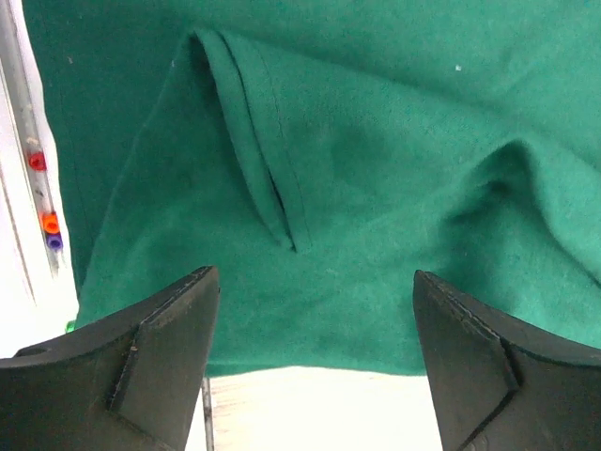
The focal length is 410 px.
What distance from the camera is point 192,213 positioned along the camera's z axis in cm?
17.1

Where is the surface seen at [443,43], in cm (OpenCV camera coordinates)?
(6.1, -7.7, 16.8)

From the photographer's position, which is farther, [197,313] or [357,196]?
[357,196]

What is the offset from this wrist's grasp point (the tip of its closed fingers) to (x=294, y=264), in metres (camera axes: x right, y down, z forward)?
(-0.008, 0.000, 0.042)

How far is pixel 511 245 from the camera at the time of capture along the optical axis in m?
0.196

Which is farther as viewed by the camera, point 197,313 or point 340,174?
point 340,174

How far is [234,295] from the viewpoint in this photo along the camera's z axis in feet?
0.621

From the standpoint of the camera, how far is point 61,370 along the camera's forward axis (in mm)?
61

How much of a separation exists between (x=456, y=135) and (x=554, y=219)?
61mm

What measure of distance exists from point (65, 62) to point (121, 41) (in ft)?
0.069

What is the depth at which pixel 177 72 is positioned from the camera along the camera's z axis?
150 mm

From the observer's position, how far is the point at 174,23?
14.5 cm

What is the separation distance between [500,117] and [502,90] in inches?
0.92

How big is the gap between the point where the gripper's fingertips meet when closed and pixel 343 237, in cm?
4.4

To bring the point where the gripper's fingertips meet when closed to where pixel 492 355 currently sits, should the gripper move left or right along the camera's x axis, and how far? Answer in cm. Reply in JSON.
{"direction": "right", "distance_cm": 3.3}

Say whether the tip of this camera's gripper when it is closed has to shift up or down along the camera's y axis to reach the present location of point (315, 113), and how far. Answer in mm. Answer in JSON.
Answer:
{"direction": "up", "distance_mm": 62}

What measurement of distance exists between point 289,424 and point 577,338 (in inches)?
6.86

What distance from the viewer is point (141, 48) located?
14.7 centimetres

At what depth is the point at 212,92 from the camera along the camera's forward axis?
15.5 centimetres

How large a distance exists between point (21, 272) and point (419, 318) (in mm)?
159

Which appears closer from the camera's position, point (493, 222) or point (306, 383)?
point (493, 222)

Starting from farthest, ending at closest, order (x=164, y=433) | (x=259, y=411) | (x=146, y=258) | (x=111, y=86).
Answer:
(x=259, y=411) → (x=146, y=258) → (x=111, y=86) → (x=164, y=433)

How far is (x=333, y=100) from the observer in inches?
6.16

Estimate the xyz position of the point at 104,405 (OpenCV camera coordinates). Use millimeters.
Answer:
(-35, 32, 73)

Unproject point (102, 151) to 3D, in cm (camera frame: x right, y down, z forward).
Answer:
(-7.6, -2.8, 15.9)

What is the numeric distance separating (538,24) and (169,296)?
189 mm

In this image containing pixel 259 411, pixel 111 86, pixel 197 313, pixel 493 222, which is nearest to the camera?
pixel 197 313
